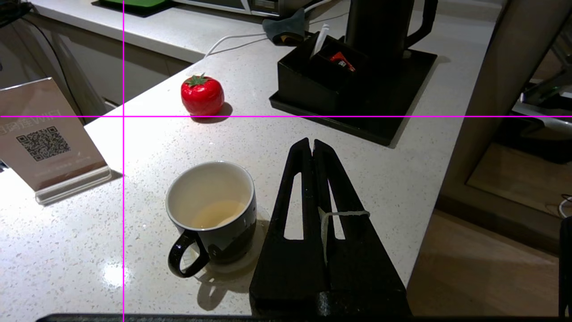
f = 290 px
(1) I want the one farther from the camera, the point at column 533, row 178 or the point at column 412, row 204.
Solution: point at column 533, row 178
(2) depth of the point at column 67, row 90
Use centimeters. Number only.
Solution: 139
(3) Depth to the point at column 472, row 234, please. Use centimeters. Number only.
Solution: 131
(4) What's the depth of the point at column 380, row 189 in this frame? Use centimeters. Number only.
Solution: 41
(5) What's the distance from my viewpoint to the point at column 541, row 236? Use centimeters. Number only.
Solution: 122
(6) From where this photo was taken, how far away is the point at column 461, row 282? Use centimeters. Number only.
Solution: 116
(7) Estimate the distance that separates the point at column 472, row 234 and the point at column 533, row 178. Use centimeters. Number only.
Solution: 38
